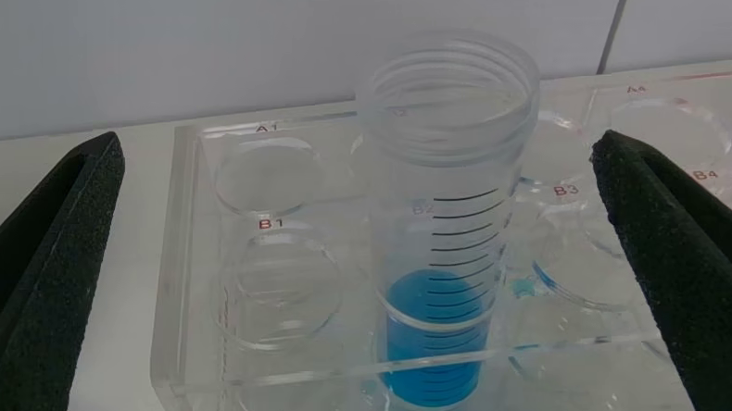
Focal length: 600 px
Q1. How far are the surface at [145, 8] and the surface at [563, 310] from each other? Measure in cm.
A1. around 21.0 cm

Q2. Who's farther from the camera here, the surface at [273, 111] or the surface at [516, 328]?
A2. the surface at [273, 111]

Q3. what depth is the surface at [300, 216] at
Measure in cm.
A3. around 24.5 cm

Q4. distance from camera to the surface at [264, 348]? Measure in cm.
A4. around 20.8 cm

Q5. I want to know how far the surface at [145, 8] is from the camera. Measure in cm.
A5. around 25.2 cm

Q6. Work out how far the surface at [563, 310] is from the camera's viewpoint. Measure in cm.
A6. around 21.9 cm

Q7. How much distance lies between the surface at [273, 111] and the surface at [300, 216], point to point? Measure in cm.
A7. around 7.5 cm

